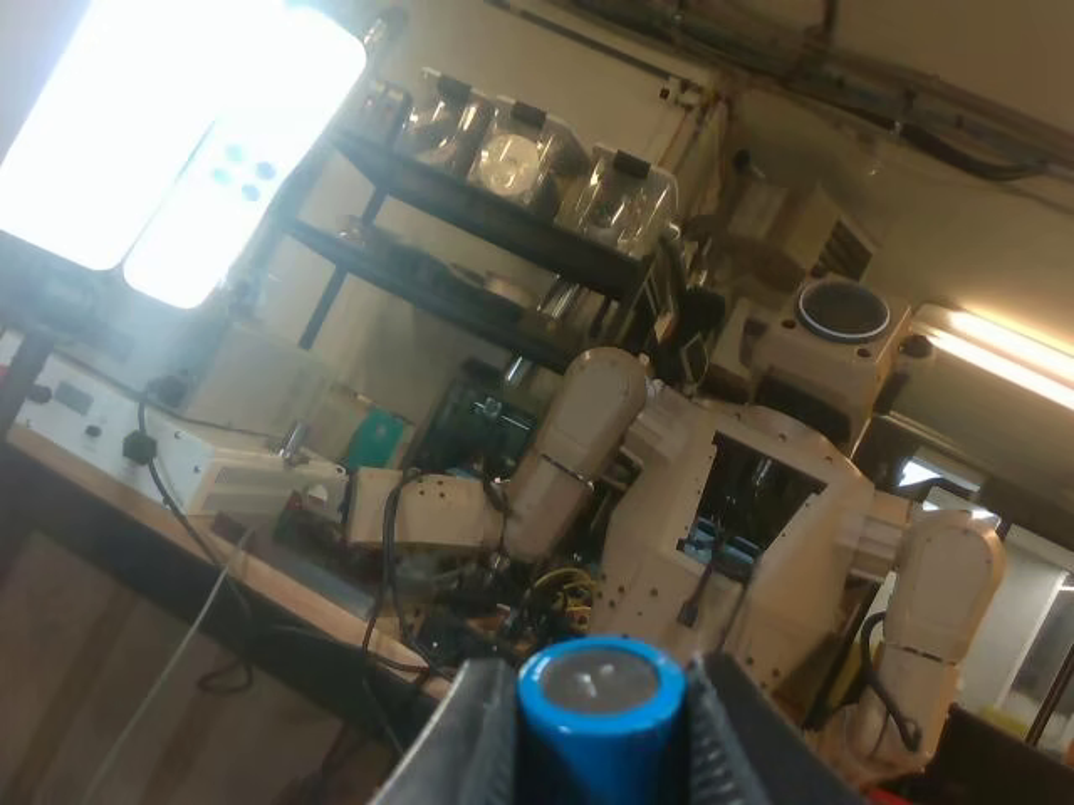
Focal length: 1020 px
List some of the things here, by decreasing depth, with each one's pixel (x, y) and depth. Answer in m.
fluorescent ceiling light: [1032, 364], 4.259 m
black metal shelf: [477, 212], 3.116 m
clear plastic container: [447, 123], 3.095 m
clear plastic container: [626, 202], 3.088 m
black metal shelf: [529, 334], 3.070 m
clear plastic container: [529, 156], 3.015 m
white electronic device: [205, 470], 1.172 m
white electronic device: [433, 510], 1.156 m
beige humanoid robot: [742, 530], 1.092 m
fluorescent ceiling light: [306, 64], 0.834 m
bright white lamp: [163, 135], 0.822 m

